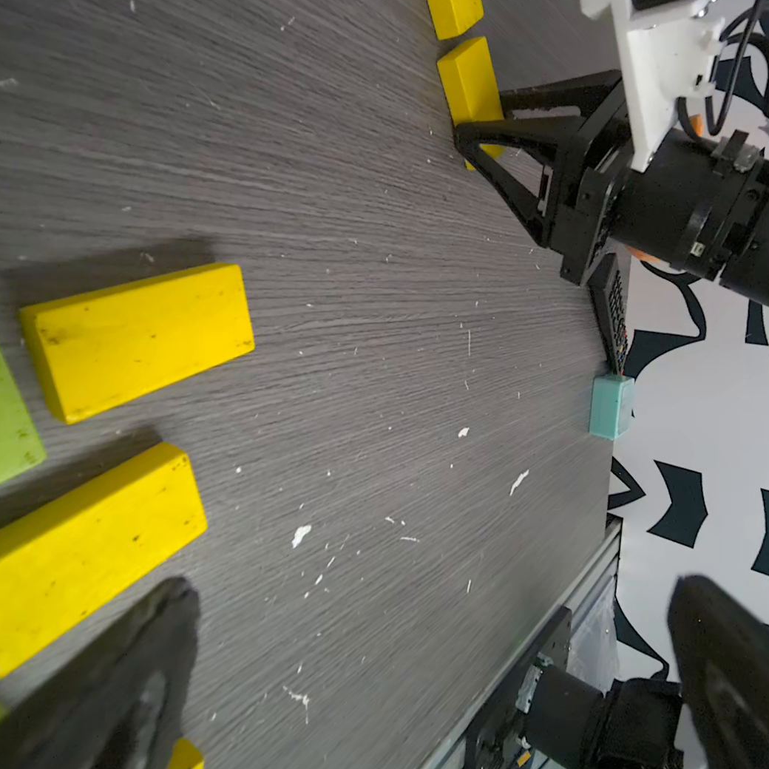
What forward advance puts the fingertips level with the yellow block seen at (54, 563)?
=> Still 0.031 metres.
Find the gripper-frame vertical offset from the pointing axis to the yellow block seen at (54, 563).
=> Shift 0.027 metres down.
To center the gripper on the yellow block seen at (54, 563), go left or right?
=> Left, judging by the image.
